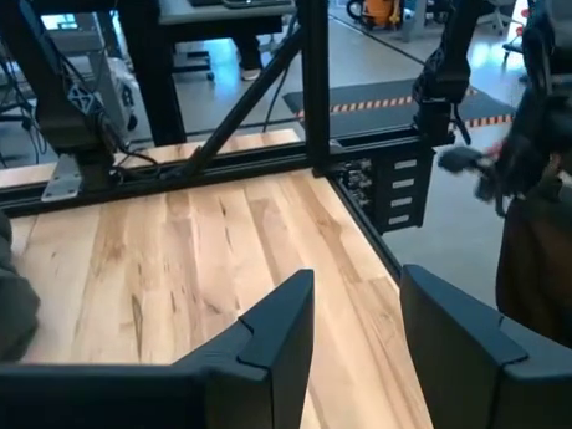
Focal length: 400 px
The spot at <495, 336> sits 0.063 meters from the camera.
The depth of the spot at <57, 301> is 0.518 meters.
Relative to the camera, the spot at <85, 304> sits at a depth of 0.510 meters.
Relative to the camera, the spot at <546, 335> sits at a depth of 0.790 meters.
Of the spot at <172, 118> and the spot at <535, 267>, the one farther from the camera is the spot at <172, 118>.
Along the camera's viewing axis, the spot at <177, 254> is 0.577 meters out.
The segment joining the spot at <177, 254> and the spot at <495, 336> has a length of 0.547 meters.
